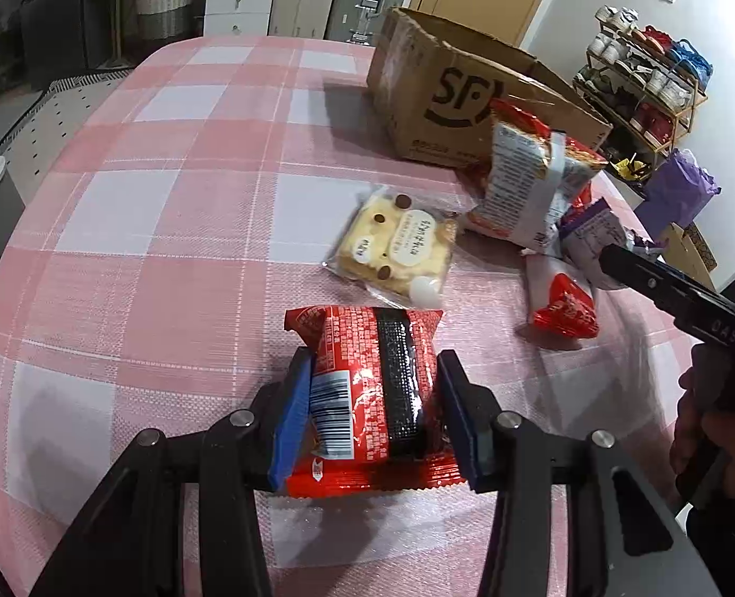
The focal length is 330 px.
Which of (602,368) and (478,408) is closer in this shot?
(478,408)

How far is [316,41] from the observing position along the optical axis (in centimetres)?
41.1

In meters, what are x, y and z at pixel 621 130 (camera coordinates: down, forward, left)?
(-0.892, 1.218, -1.402)

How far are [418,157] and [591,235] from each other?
15.4 centimetres

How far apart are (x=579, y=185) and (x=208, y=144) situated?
10.77 inches

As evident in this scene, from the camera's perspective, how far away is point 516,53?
11.40 inches

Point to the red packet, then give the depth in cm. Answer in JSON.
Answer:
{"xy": [367, 380], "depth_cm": 10.5}

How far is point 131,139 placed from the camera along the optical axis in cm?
20.2

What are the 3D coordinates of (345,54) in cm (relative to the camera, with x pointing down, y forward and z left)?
(-36.4, 39.3, 3.6)

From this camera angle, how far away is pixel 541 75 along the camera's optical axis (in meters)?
0.299

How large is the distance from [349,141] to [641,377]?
1.101ft

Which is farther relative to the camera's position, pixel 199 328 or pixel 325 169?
pixel 325 169

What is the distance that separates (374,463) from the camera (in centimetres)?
9.6

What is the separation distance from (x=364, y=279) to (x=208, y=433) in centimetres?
11.8

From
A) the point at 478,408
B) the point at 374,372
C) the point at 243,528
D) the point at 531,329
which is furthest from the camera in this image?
the point at 531,329

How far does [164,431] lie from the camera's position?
117 millimetres

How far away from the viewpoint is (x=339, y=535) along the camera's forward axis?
11.3 cm

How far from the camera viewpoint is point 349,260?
0.561 ft
